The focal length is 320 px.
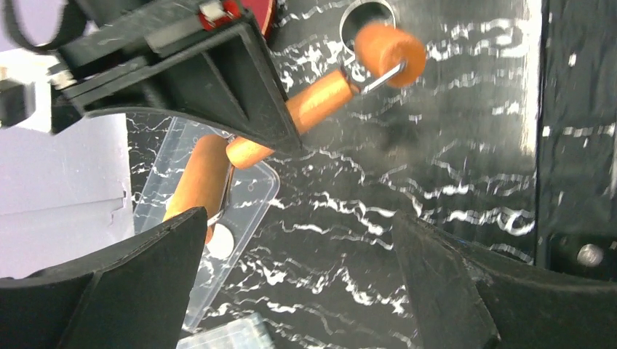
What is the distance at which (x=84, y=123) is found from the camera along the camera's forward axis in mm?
594

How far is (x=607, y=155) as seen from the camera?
32.8cm

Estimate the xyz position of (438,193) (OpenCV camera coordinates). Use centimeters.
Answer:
(17.4, 2.0, 40.3)

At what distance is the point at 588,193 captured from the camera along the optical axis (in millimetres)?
338

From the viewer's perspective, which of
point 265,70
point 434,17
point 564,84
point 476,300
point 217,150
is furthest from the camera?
point 434,17

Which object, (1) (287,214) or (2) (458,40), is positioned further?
(1) (287,214)

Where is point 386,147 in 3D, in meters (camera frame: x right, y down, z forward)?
(0.114, -0.041, 0.426)

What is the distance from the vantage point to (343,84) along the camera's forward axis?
0.611 feet

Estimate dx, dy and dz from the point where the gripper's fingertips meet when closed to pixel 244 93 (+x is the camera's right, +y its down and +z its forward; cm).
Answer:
(-3.1, -6.5, 2.8)

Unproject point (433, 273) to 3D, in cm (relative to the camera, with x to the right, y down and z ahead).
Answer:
(4.4, 3.2, 10.5)

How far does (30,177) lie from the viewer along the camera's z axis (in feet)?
1.709

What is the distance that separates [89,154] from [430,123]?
613mm

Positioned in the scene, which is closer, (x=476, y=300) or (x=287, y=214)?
(x=476, y=300)

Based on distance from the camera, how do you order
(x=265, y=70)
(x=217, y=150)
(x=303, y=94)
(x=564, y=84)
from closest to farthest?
(x=265, y=70) < (x=303, y=94) < (x=217, y=150) < (x=564, y=84)

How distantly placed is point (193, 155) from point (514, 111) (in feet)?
1.159

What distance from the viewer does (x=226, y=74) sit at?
0.172 meters

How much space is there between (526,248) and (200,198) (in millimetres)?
375

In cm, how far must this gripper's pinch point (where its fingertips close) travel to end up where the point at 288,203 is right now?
35.2

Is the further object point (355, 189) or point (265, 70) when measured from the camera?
point (355, 189)

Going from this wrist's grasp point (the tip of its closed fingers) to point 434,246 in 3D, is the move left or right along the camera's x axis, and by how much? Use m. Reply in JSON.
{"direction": "right", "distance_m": 0.046}

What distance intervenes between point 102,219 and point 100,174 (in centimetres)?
9.0

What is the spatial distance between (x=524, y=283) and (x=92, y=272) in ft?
0.312

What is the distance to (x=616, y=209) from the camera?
12.92 inches

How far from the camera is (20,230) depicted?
51.1cm

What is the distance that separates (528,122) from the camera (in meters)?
0.354

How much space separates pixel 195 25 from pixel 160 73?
3.3cm

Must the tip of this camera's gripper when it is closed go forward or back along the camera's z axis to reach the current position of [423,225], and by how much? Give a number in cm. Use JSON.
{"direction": "back", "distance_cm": 3.2}
